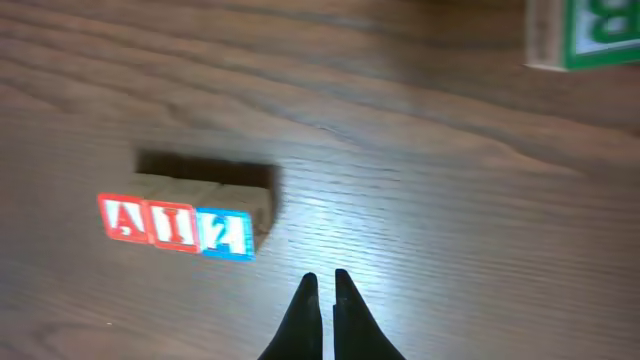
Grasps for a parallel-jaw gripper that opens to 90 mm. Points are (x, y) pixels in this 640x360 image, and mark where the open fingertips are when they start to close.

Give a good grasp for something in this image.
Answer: [[240, 157], [252, 263]]

